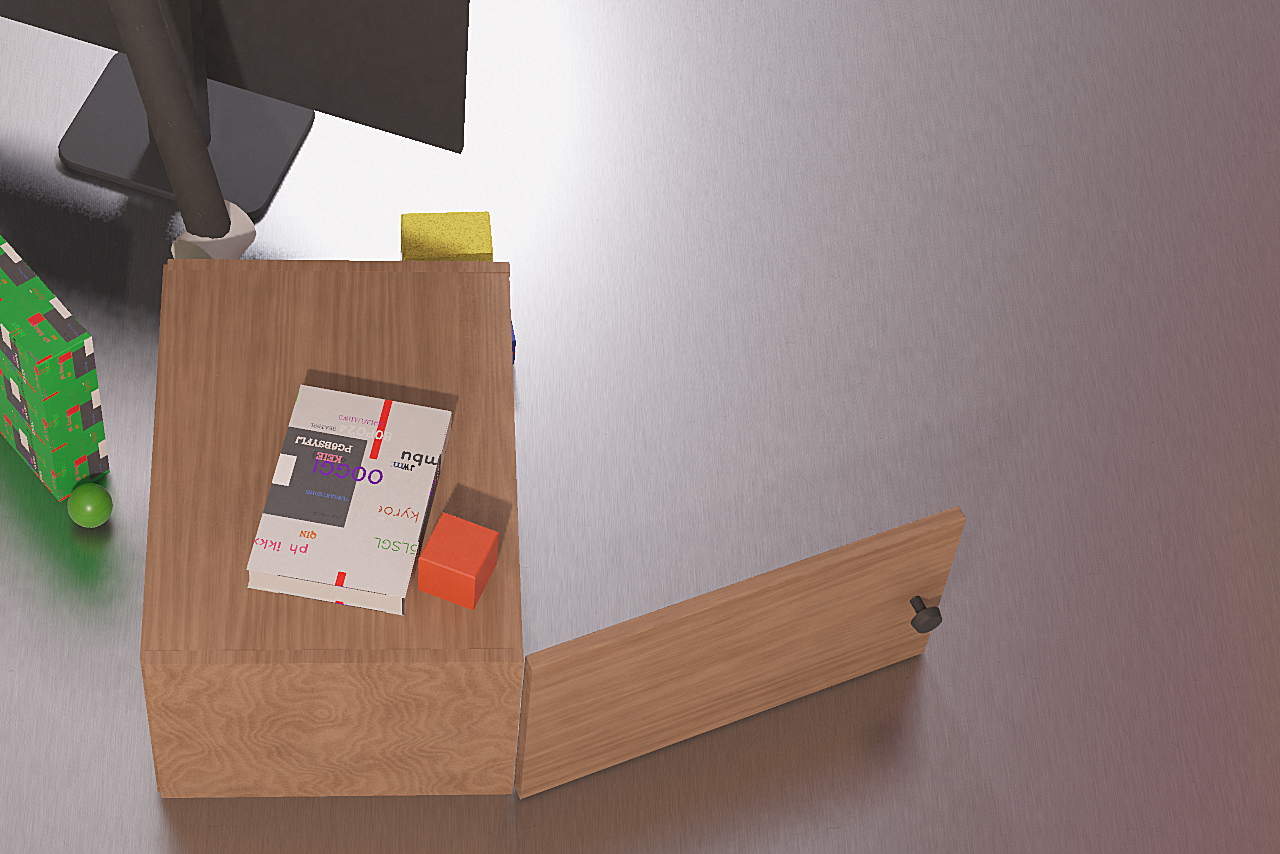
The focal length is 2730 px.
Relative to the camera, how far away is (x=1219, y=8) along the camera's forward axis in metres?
2.95

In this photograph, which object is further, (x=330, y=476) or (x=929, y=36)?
(x=929, y=36)

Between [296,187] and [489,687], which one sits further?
[296,187]

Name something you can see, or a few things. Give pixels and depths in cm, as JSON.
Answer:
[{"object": "book", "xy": [350, 500], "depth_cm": 219.0}, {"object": "monitor", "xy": [267, 82], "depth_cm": 261.8}]

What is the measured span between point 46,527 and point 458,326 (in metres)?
0.43

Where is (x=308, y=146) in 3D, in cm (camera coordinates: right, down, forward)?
(-33.2, -28.1, 273.0)

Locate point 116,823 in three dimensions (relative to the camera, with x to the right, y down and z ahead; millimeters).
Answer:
(-437, 331, 2276)

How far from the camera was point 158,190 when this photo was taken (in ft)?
8.76

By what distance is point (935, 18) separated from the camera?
290.6 centimetres

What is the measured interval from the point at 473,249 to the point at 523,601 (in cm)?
37.9

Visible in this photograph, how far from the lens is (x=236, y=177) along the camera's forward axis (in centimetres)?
268.6

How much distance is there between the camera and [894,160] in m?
2.78

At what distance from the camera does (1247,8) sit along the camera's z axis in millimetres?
2953

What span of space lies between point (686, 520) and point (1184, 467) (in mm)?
482

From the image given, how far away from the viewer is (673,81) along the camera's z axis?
2.82 meters

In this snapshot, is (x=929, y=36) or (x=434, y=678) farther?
(x=929, y=36)

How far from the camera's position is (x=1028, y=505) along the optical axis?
2.54m

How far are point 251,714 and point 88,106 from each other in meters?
0.81
